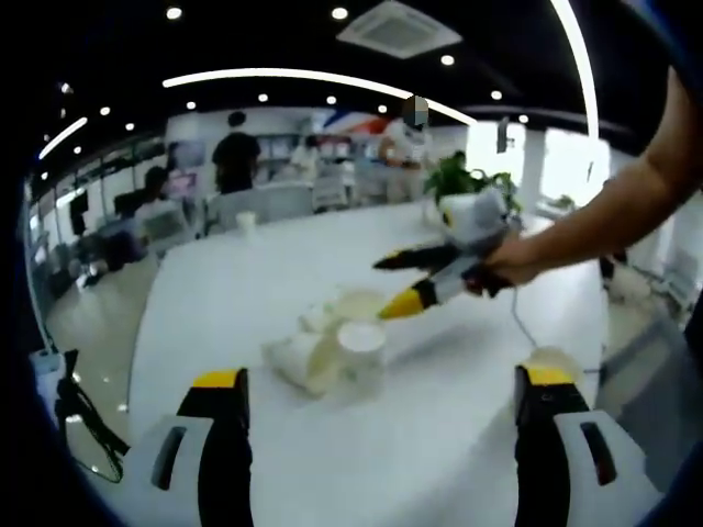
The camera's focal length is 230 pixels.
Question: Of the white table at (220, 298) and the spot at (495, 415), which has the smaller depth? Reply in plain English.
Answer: Between the white table at (220, 298) and the spot at (495, 415), the one closer to the camera is the spot at (495, 415).

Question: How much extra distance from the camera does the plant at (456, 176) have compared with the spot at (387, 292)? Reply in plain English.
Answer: The range offset of the plant at (456, 176) beyond the spot at (387, 292) is 29.5cm.

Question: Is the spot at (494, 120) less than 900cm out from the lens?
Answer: yes

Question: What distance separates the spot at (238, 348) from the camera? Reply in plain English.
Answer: From the lens, the spot at (238, 348) is about 33.5cm away.

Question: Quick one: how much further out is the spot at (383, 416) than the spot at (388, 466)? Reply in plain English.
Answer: From the camera, the spot at (383, 416) is more distant than the spot at (388, 466) by 6.2cm.

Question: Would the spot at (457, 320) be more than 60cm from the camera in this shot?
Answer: no

